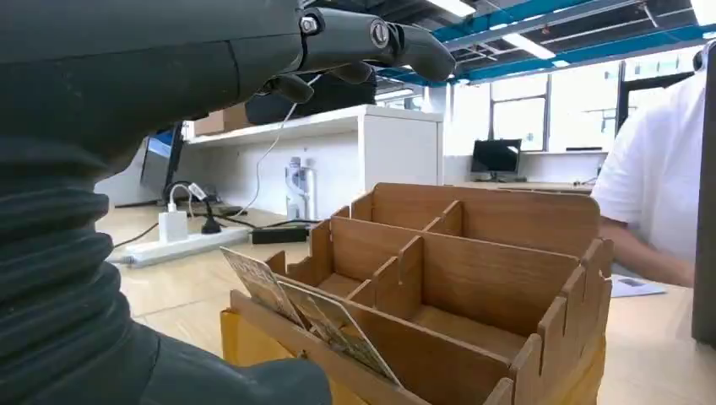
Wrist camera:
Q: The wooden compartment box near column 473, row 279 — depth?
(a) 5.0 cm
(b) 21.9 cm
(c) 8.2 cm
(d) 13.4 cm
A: b
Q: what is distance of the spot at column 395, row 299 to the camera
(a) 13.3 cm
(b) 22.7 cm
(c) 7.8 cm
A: b
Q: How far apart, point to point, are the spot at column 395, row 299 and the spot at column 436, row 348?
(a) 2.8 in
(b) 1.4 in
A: a
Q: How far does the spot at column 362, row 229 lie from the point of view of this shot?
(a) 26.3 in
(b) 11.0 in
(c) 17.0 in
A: b
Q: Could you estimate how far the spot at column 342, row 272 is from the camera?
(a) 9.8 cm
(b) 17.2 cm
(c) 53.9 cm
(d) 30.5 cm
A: d
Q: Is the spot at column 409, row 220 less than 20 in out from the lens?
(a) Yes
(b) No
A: a
